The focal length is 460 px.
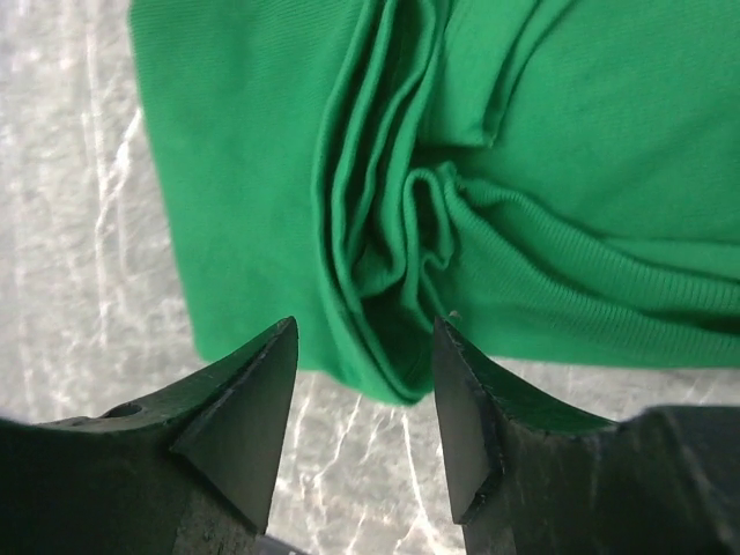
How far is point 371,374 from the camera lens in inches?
7.01

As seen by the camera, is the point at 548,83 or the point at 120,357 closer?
the point at 548,83

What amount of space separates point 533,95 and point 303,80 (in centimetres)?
8.6

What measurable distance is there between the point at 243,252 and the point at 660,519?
19.6 centimetres

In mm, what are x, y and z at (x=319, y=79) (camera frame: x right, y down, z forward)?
(-22, -73, 169)

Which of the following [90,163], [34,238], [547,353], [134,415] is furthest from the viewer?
[34,238]

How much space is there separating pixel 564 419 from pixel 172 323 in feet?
0.957

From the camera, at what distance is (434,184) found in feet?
0.500

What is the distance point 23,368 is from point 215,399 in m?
0.520

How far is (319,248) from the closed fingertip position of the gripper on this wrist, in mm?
38

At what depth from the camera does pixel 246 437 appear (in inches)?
3.77

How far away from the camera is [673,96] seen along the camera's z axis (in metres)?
0.130

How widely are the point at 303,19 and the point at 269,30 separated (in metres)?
0.018

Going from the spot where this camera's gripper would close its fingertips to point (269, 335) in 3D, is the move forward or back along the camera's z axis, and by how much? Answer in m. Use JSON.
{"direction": "back", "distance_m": 0.022}

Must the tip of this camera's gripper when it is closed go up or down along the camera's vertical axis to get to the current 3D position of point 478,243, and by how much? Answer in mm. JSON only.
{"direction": "up", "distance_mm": 30}

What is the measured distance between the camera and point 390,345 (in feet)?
0.594

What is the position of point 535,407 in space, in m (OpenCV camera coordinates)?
(0.028, 0.023, 0.079)

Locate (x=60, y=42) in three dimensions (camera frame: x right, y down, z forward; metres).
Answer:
(-0.208, -0.153, 0.295)

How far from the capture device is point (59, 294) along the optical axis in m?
0.385

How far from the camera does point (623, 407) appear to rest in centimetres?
17.0

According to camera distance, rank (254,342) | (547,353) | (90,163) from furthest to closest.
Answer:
(90,163), (547,353), (254,342)

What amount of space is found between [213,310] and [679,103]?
209 millimetres

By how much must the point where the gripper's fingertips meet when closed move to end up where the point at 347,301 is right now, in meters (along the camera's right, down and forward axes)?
(-0.006, -0.009, 0.021)

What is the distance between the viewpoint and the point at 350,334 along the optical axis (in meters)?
0.173

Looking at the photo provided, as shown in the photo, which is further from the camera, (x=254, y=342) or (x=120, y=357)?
(x=120, y=357)

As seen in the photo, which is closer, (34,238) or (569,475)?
(569,475)

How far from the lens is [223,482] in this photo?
0.269 feet
